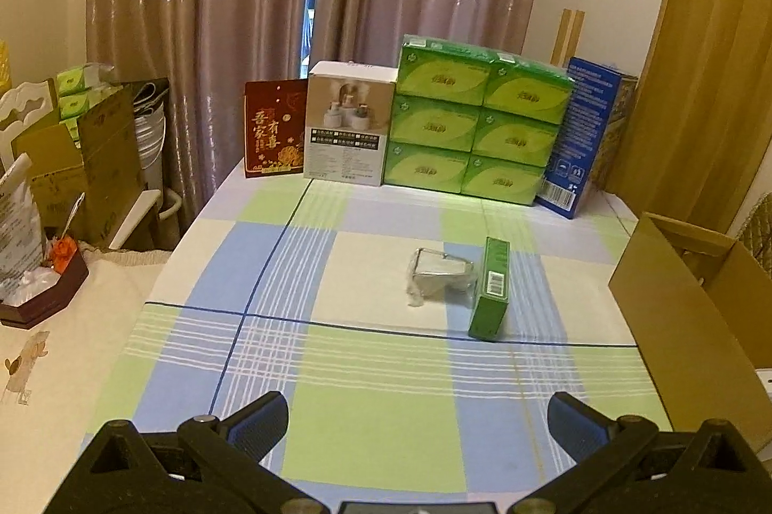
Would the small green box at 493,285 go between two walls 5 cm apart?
yes
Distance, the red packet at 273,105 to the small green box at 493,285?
41.7 cm
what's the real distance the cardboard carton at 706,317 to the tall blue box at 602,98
38.4 cm
